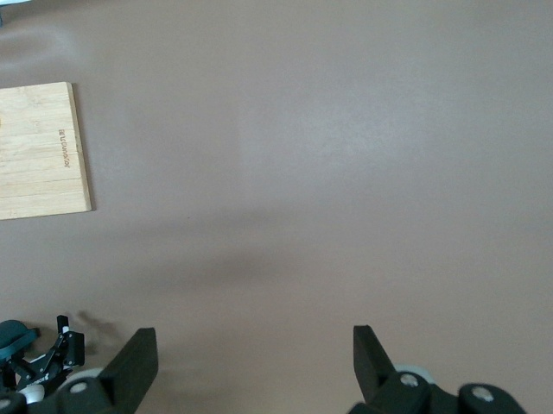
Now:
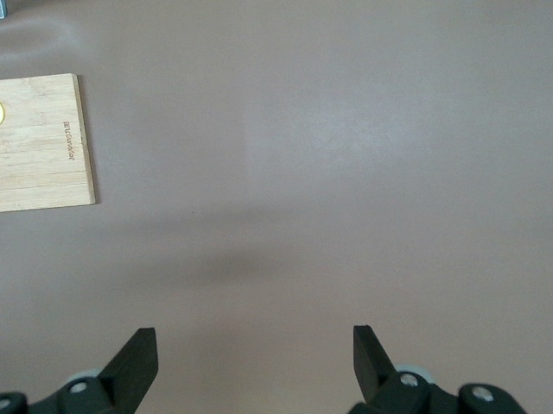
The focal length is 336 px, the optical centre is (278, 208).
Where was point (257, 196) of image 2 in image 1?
[252, 200]
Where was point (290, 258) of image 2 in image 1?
[286, 262]
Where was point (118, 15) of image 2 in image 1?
[112, 24]
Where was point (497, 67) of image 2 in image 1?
[488, 69]
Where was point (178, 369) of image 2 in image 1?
[176, 375]
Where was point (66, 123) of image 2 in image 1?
[61, 131]
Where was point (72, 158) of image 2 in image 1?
[67, 165]
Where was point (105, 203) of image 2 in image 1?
[101, 209]
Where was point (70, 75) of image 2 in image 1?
[65, 83]
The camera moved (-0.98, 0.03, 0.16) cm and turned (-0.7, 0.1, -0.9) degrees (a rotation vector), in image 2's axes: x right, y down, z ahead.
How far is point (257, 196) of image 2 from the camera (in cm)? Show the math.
Same point in image 1: (252, 200)
Lens distortion: small
With the camera's turn undone = (252, 200) rotated by (0.7, -0.1, 0.9) degrees = (252, 195)
Shift in x = 252 − 257 = -5 px, too small to triangulate
Depth by eye ≈ 61.8 cm
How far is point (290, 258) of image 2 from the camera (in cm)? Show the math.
Same point in image 1: (286, 262)
Lens distortion: small
With the camera's turn undone = (286, 262) rotated by (0.7, -0.1, 0.9) degrees = (285, 258)
Shift in x = 285 − 290 = -5 px, too small to triangulate
Depth by eye ≈ 63.0 cm
